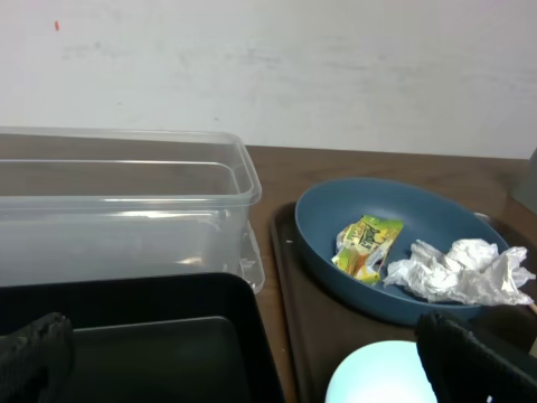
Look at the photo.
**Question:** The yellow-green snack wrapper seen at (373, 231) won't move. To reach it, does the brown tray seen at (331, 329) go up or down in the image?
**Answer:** Up.

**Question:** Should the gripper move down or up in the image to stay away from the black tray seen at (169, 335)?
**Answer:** Up.

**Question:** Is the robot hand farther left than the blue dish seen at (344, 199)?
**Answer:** Yes.

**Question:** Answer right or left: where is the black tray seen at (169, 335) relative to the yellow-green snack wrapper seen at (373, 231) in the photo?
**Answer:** Left.

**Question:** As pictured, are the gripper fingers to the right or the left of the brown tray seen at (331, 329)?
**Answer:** Left.

